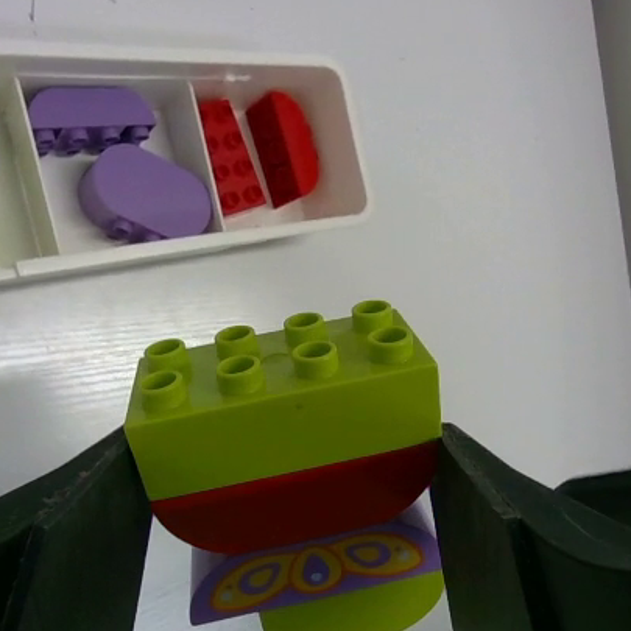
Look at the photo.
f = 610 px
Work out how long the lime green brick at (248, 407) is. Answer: close to 6.3 cm
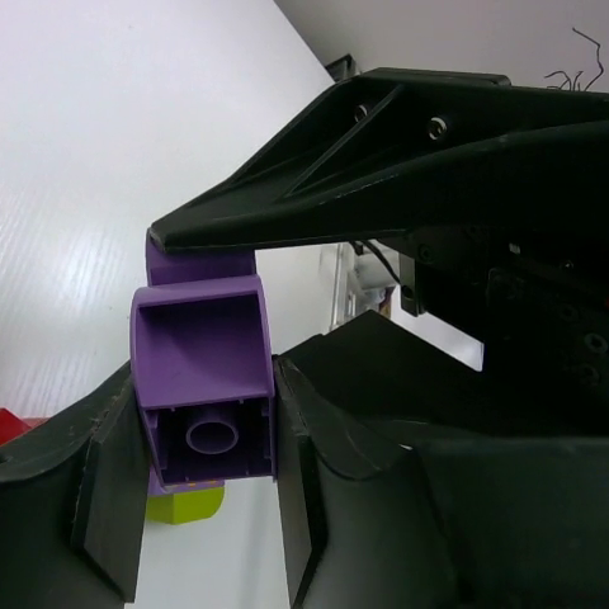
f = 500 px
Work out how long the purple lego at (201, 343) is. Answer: close to 6.3 cm
